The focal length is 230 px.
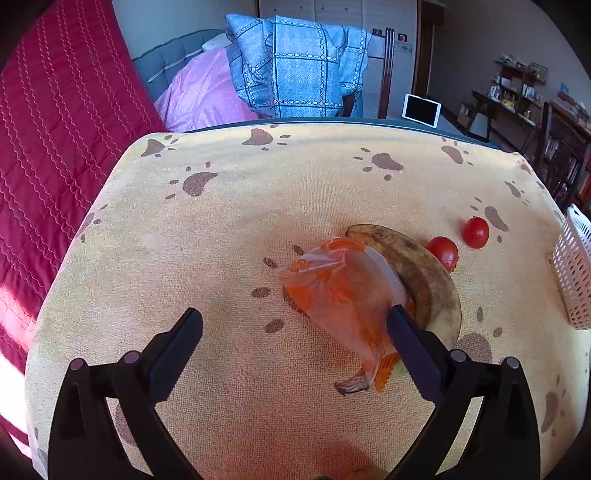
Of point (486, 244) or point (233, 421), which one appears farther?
point (486, 244)

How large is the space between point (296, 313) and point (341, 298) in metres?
0.047

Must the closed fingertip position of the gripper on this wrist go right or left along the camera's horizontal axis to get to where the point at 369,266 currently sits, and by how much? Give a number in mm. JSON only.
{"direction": "right", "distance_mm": 41}

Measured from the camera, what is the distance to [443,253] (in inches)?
5.77

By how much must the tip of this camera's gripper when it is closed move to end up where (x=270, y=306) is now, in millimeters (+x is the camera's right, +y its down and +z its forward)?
(-15, 8, 20)

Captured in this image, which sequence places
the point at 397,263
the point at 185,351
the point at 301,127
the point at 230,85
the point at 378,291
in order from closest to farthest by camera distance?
the point at 185,351 → the point at 378,291 → the point at 397,263 → the point at 301,127 → the point at 230,85

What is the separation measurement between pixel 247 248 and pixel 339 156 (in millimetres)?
167

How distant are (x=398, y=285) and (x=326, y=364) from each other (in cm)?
6.4

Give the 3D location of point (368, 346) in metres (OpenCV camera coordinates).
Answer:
(0.039, 0.053, 0.105)

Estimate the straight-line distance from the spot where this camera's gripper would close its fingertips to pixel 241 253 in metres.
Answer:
0.067

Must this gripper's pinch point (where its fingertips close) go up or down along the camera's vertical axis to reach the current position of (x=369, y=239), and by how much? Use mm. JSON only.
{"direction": "up", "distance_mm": 38}

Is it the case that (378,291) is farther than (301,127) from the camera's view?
No

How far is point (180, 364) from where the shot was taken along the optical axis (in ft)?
0.258

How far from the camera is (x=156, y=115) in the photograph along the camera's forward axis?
0.712m

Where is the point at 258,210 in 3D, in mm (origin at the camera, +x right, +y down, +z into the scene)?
(-32, -31, 205)

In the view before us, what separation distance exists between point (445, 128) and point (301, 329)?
6.214ft

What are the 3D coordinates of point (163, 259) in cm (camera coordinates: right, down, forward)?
(-11.0, 1.3, 17.1)

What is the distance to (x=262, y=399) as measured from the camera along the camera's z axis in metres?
0.111

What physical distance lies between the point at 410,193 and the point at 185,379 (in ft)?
0.864

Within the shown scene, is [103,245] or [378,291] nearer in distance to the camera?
[378,291]

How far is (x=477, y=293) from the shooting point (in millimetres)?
143

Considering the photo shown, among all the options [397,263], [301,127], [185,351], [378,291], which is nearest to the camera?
[185,351]

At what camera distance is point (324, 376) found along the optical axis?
120 mm

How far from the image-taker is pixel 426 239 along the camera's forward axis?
18.1cm

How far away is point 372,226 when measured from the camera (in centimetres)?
16.5

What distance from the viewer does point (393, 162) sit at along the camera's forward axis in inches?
10.13

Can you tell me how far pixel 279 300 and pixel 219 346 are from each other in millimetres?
52
